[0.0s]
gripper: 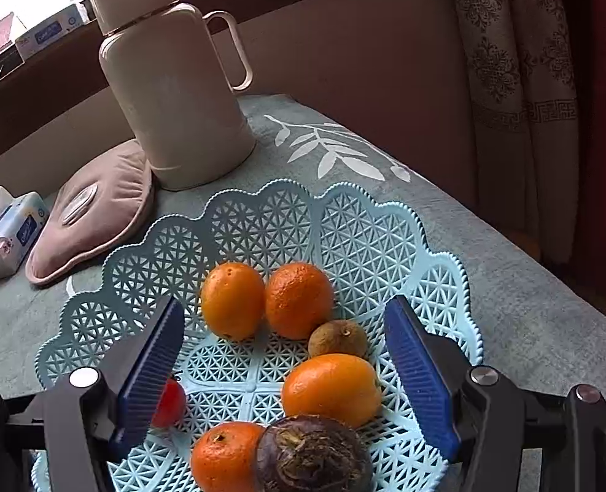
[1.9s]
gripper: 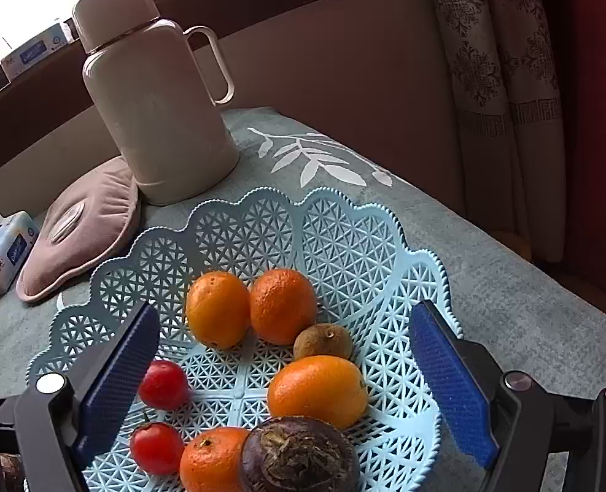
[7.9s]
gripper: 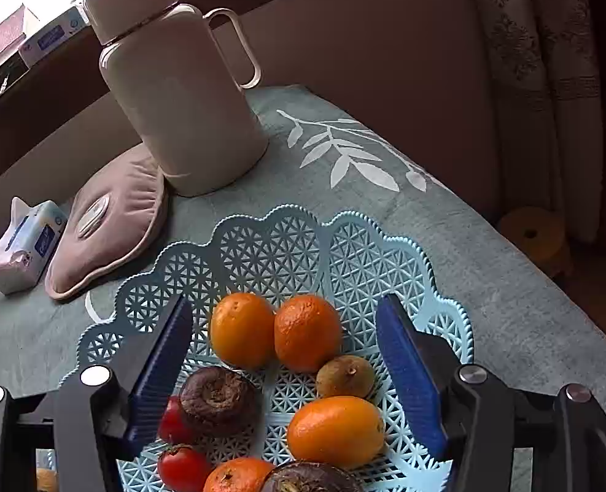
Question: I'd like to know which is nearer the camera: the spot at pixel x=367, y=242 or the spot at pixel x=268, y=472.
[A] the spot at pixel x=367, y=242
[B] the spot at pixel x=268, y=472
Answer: B

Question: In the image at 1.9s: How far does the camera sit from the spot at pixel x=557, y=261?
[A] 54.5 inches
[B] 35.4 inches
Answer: B

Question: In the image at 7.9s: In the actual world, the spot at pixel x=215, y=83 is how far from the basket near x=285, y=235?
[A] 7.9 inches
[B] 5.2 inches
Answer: A

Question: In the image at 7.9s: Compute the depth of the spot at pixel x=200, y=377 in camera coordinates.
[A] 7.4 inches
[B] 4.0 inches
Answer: A

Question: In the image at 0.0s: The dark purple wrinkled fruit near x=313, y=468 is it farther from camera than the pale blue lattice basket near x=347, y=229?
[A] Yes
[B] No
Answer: B

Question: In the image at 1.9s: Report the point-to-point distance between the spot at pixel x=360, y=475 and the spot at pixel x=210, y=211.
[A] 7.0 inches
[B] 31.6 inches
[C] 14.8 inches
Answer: A

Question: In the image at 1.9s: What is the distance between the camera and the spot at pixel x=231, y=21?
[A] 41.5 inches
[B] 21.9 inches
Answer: B

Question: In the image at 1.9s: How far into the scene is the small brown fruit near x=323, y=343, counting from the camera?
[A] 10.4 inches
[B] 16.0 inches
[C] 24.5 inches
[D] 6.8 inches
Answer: D

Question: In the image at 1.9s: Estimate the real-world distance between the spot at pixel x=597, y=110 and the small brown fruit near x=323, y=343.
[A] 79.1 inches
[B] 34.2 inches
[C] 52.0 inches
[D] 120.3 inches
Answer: B

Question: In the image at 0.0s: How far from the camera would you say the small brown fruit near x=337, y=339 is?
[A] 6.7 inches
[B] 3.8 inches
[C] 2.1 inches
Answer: A

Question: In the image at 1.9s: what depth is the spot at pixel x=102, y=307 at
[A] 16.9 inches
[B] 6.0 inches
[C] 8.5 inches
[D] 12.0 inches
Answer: C

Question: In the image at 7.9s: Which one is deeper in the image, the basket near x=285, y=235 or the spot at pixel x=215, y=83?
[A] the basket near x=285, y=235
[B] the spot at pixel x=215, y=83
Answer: B

